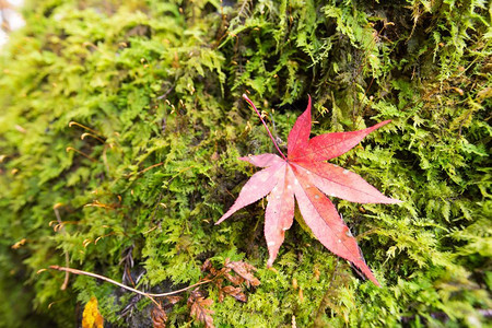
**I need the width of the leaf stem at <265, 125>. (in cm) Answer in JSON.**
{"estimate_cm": 0.1}

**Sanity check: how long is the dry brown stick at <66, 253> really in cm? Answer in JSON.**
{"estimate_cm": 4.0}

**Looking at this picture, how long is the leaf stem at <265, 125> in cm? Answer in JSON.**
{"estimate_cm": 3.0}

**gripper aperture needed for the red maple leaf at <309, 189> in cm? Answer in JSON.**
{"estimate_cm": 6.7}

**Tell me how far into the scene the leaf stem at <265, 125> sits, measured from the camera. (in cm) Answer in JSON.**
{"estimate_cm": 10.3}

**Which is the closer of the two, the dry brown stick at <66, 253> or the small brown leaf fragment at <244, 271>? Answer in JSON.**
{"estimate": "small brown leaf fragment"}

